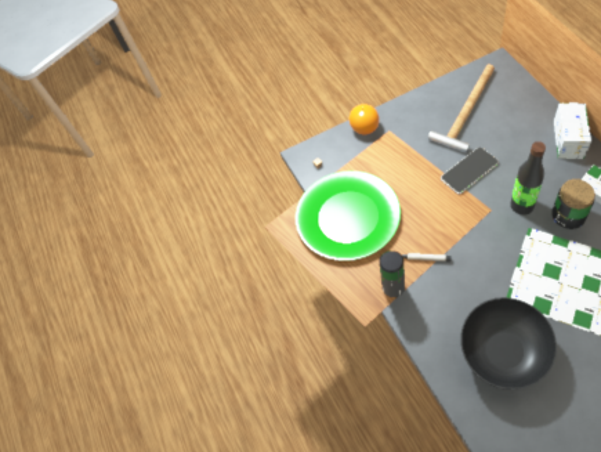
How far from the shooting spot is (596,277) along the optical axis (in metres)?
1.255

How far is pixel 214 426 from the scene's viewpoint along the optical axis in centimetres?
185.9

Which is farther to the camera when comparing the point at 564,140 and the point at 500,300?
the point at 564,140

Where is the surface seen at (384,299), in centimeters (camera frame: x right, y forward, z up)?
(19.3, 132.2, -16.7)

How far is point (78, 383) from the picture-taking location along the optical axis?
2.014 metres

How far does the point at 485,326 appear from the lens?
123.4cm

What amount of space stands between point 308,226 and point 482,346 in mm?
504

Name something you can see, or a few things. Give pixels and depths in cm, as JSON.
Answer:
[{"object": "phone", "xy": [469, 170], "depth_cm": 145.3}, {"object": "can", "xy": [393, 272], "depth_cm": 121.1}, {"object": "box", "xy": [572, 130], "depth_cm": 138.5}]

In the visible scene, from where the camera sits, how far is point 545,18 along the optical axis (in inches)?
56.07

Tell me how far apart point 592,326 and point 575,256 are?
0.175 meters

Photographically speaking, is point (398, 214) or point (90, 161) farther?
point (90, 161)

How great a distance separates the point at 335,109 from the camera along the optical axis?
8.024 ft

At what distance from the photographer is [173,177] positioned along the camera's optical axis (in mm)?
2392

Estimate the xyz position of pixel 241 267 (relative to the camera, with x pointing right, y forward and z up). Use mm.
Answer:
(-202, 2131, -146)

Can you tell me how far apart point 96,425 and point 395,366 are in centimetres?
93.4

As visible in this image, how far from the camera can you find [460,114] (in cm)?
153.4

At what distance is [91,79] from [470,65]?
5.880 ft
